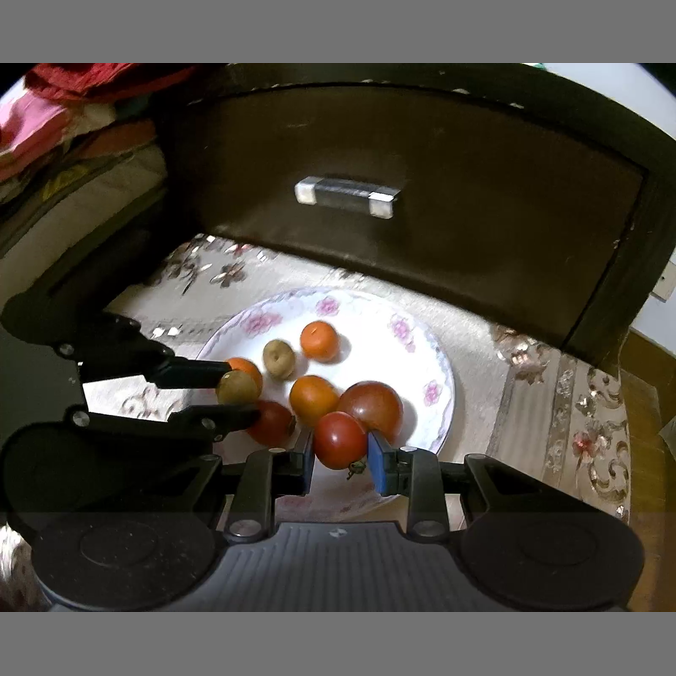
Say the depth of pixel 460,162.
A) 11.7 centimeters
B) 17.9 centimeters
B
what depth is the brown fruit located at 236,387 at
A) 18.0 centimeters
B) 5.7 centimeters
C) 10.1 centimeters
A
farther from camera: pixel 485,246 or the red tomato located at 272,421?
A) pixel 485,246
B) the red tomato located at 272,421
A
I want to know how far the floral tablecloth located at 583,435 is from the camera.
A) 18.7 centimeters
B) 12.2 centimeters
A
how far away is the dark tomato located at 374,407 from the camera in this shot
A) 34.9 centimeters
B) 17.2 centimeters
B
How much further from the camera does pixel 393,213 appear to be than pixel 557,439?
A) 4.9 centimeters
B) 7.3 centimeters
A
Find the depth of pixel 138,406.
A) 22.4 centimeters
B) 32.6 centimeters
A
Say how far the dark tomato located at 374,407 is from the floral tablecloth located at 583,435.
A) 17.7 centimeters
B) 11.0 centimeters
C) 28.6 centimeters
A
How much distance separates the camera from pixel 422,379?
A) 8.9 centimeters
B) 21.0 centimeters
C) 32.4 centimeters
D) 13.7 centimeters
B
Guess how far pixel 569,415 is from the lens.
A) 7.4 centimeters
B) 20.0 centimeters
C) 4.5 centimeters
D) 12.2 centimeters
B
